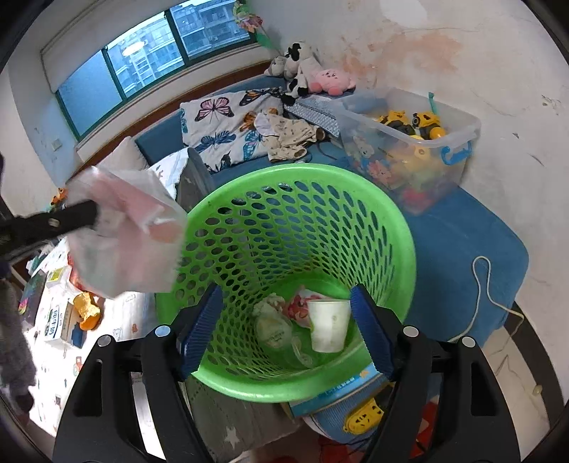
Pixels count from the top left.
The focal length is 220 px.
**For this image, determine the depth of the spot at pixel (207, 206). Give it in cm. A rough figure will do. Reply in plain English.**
The camera is 28 cm from the spot at pixel (207, 206).

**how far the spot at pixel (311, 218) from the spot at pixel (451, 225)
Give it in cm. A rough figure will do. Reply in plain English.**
44 cm

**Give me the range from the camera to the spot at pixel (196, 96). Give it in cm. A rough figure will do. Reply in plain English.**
123 cm from the camera.

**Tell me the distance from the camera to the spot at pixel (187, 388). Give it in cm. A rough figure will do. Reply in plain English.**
The camera is 14 cm from the spot at pixel (187, 388).

